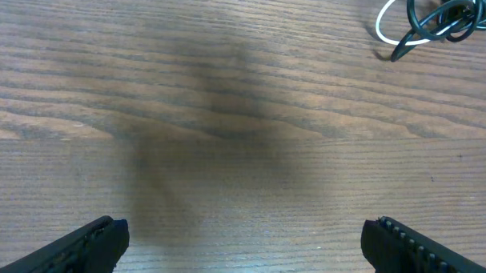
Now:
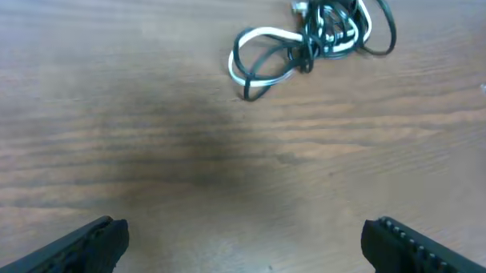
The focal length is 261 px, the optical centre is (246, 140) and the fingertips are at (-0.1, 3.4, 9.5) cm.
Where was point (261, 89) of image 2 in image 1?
[406, 50]
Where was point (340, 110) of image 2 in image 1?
[478, 90]
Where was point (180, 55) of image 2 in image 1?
out of view
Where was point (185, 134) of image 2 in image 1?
[316, 80]
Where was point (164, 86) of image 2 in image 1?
[299, 27]
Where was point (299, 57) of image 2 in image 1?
[457, 20]
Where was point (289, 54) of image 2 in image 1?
[438, 16]
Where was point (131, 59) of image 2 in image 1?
out of view
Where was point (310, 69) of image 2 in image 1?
[464, 37]
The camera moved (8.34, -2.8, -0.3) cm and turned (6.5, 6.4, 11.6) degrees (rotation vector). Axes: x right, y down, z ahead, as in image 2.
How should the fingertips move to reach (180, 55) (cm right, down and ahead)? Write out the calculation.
Same point in image 1: out of view, so can't triangulate
Depth ≈ 27.2 cm
Right of the camera = (x − centre x) × depth / focal length = (180 − 246) × 27.2 / 261 = -6.9 cm
Down from the camera = (y − centre y) × depth / focal length = (55 − 140) × 27.2 / 261 = -8.9 cm
From the fingertips = (right, down, depth) − fingertips = (-6.9, -8.9, 27.2) − (-0.1, 3.4, 9.5) = (-6.8, -12.3, 17.7) cm
Would the fingertips close on that exact spot? no
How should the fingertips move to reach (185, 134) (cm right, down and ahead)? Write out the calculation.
Same point in image 1: (316, 80)
Lens distortion: small
Corrected for the turn = (316, 80) rotated by (-6.5, -6.4, -11.6) degrees = (275, 102)
Disparity in x = 275 − 185 = 90 px
Pixels from centre = 275 − 246 = 29 px
Depth = (focal length × move right − pixels from centre × move ahead) / disparity = (261 × 8.34 − 29 × (-0.3)) / 90 = (2176.74 − (-8.7)) / 90 = 2185.44 / 90 = 24.3 cm
Right of the camera = (x − centre x) × depth / focal length = (185 − 246) × 24.3 / 261 = -5.7 cm
Down from the camera = (y − centre y) × depth / focal length = (134 − 140) × 24.3 / 261 = -0.6 cm
From the fingertips = (right, down, depth) − fingertips = (-5.7, -0.6, 24.3) − (-0.1, 3.4, 9.5) = (-5.6, -4.0, 14.8) cm
Would the fingertips close on that exact spot? no
